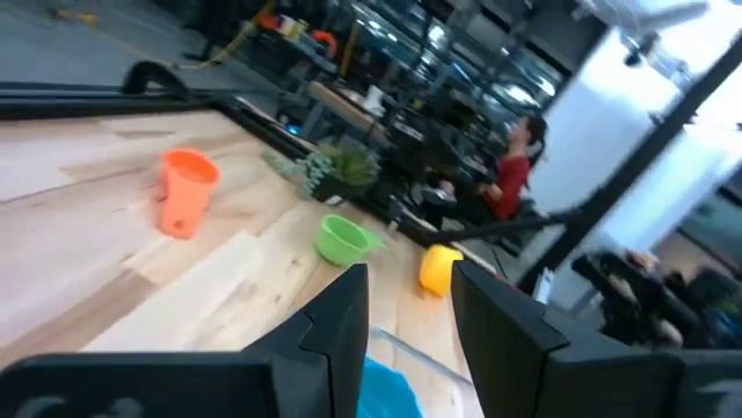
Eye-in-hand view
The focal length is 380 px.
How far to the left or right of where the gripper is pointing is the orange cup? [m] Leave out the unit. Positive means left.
+0.215
